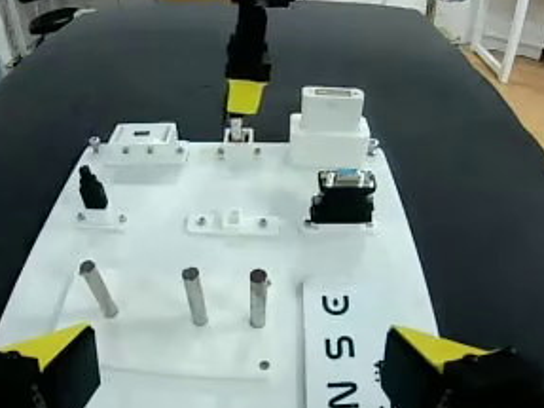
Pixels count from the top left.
Operator: the surface at (537, 4) further than 1100 mm from cam
(1) No
(2) Yes
Robot: 2
Operator: Find the depth of the surface at (192, 279).
(1) 265 mm
(2) 114 mm
(3) 174 mm
(4) 403 mm
Robot: 3
Operator: Seen from the camera, which is farther off, the surface at (292, 344) or the surface at (488, 35)?
(1) the surface at (292, 344)
(2) the surface at (488, 35)
Robot: 2
Operator: between the surface at (209, 181) and the surface at (277, 283) which is further from camera
(1) the surface at (209, 181)
(2) the surface at (277, 283)
Robot: 1
Operator: In this picture, how far from the camera is the surface at (425, 240)?
(1) 776 mm
(2) 447 mm
(3) 257 mm
Robot: 3
Operator: How distant is the surface at (425, 240) from the surface at (209, 181)?
(1) 160 mm
(2) 79 mm
Robot: 1
Operator: If I drew a straight line from the surface at (488, 35) to the surface at (192, 279), how long would it be?
(1) 803 mm
(2) 3017 mm
(3) 1556 mm
(4) 414 mm
Robot: 2
